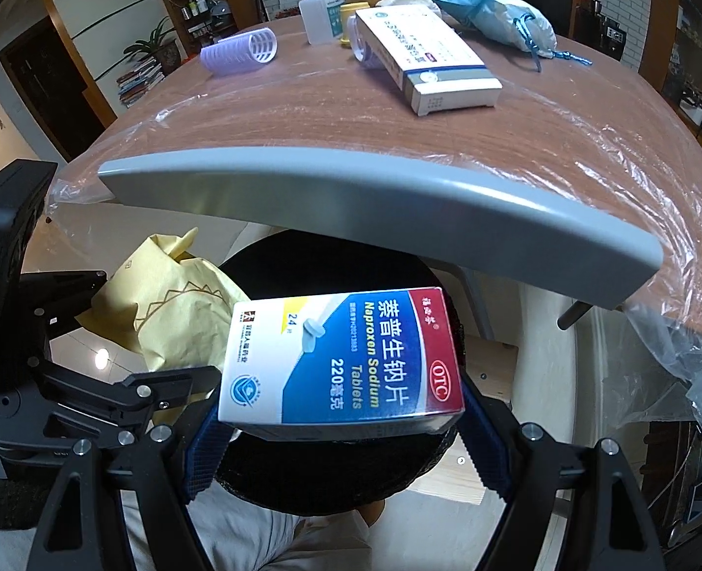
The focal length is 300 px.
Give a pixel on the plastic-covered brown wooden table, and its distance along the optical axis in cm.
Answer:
(534,127), 11.9 cm

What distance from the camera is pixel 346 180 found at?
0.092 meters

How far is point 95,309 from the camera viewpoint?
143mm

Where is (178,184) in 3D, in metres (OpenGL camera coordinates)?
(-0.083, 0.050, -0.124)

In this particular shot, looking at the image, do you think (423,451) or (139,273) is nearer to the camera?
(139,273)

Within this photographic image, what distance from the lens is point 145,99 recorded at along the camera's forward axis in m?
0.262

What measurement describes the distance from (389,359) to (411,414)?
1.9 cm

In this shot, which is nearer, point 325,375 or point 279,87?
point 325,375

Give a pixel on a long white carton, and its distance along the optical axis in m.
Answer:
(426, 64), 0.118 m

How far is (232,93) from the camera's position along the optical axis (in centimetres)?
18.5

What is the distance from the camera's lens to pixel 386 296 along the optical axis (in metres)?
0.109

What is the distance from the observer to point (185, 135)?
16.4 centimetres

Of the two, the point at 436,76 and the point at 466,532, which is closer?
the point at 436,76

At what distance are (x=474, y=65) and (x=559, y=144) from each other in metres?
0.060

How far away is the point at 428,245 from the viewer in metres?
0.105

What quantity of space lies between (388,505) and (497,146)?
86.1cm

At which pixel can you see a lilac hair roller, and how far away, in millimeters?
(242, 54), 190 millimeters

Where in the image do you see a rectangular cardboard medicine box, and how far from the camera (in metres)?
(343, 358), 0.098 metres

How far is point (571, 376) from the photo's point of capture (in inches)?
28.95

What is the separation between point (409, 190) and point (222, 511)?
0.368 meters

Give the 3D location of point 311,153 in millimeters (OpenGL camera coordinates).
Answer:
(-13, 44, -95)
